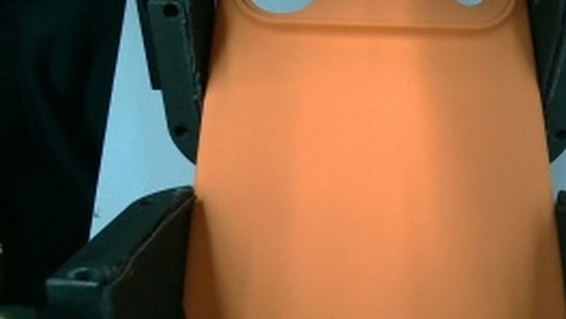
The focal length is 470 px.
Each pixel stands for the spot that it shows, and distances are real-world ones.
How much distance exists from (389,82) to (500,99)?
0.071 feet

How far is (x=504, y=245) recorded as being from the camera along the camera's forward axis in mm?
78

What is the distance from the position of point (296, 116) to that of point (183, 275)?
0.04 metres

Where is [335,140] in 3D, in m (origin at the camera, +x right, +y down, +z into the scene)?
(0.010, -0.004, 0.087)

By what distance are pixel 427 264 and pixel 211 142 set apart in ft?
0.15

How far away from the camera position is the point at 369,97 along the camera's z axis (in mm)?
89

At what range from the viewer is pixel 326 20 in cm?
9.4

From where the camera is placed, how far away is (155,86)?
10.8 cm

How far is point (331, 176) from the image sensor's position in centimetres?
8.5

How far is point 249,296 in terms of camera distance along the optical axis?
79mm

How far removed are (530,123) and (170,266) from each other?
0.07 metres

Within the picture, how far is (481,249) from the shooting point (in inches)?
3.08

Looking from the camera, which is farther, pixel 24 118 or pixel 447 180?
pixel 24 118

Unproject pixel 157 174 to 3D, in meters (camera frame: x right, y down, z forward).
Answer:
(-0.051, 0.006, 0.196)

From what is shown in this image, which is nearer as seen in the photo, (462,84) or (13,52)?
(462,84)

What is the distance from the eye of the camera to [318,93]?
0.295 feet

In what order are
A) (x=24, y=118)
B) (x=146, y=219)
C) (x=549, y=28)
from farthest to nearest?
(x=24, y=118), (x=549, y=28), (x=146, y=219)

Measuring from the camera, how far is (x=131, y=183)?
196 mm

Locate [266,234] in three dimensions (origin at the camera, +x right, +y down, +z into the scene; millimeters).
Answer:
(-3, 13, 82)

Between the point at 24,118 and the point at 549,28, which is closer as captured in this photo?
the point at 549,28

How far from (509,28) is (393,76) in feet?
0.09

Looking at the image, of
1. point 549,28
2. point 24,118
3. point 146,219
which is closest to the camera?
point 146,219

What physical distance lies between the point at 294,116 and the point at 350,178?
16mm
